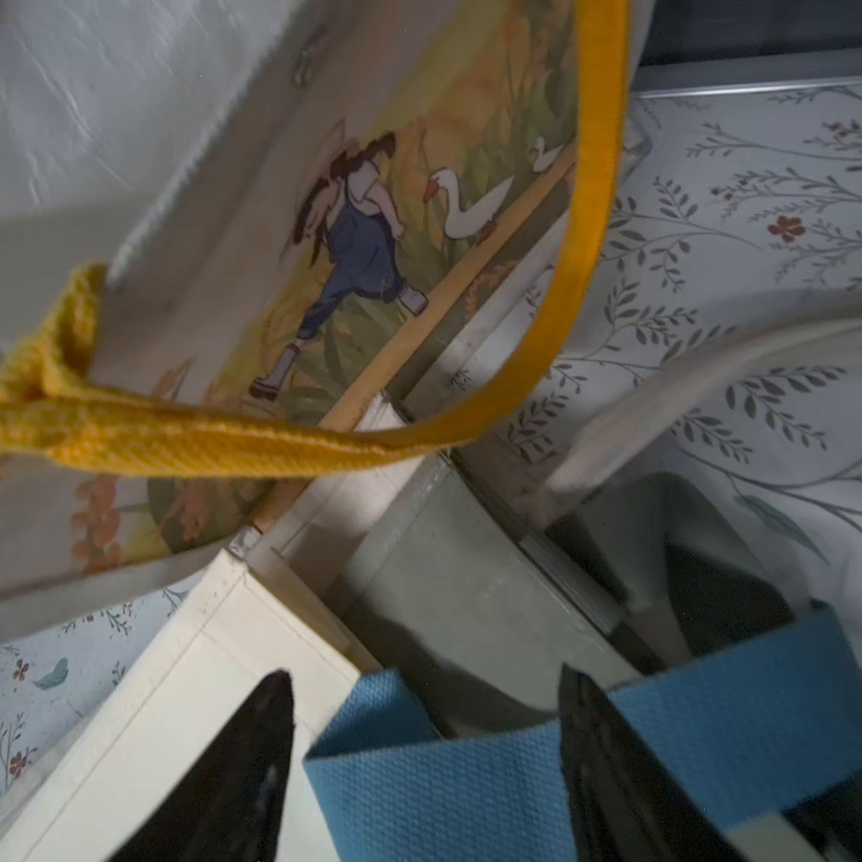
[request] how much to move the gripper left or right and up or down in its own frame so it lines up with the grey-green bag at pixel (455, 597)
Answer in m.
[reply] The sideways and vertical offset from the gripper's axis to the grey-green bag at pixel (455, 597) is 0.008 metres to the right and 0.052 metres down.
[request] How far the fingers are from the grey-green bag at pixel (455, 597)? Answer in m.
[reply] The fingertips are 0.093 metres from the grey-green bag at pixel (455, 597).
